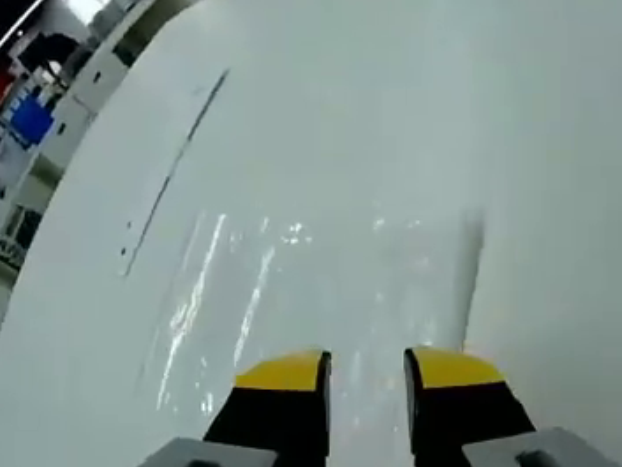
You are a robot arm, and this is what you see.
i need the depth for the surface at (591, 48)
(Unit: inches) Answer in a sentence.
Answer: The surface at (591, 48) sits 6.8 inches from the camera.
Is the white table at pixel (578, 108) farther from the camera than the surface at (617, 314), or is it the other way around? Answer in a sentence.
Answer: Checking the white table at pixel (578, 108) against the surface at (617, 314), the farther from the camera turns out to be the white table at pixel (578, 108).
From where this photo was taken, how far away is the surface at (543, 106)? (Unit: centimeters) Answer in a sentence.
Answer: Seen from the camera, the surface at (543, 106) lies at a depth of 18.3 centimeters.
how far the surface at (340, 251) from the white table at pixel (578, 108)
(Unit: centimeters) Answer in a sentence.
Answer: The distance of the surface at (340, 251) from the white table at pixel (578, 108) is about 16.9 centimeters.
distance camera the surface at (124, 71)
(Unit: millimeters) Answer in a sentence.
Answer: Measured from the camera, the surface at (124, 71) is 2087 millimeters away.
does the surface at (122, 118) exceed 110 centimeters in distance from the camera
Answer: No
